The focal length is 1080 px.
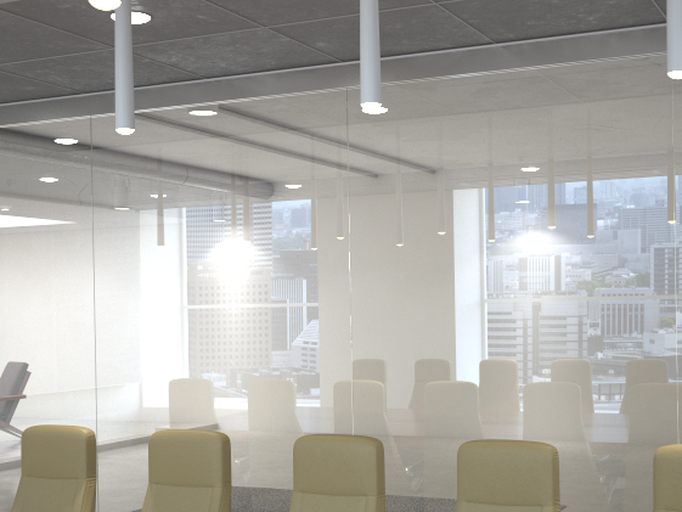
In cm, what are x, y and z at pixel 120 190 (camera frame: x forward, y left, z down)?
(757, 151, -45)

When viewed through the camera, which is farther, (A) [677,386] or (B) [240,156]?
(B) [240,156]

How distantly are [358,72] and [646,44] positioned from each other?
1771mm

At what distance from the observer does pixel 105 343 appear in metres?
7.59

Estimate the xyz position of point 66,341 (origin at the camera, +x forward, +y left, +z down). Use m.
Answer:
(7.75, 1.94, 0.61)

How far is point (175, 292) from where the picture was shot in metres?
7.33

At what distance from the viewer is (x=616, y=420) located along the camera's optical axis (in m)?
5.94

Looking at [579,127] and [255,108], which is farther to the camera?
[255,108]

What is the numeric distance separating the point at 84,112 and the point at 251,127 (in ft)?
4.42

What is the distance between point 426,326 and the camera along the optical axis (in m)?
6.49

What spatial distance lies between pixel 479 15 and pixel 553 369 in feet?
6.62

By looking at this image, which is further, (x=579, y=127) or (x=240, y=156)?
(x=240, y=156)

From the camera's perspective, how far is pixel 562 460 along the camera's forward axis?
6071 millimetres

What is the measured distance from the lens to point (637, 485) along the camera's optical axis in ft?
19.3

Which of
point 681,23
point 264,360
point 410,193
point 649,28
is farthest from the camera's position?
point 264,360

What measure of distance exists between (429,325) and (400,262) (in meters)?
0.43

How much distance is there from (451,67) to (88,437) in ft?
9.74

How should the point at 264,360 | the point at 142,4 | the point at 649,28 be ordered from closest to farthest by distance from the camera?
the point at 142,4
the point at 649,28
the point at 264,360

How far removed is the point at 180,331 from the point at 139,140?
1342 millimetres

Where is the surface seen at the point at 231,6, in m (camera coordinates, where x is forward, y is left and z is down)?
(5.56, 0.55, -1.25)

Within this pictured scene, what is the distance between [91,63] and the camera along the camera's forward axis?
6.80 metres

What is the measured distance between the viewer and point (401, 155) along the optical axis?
661 cm

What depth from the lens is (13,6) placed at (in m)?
5.56
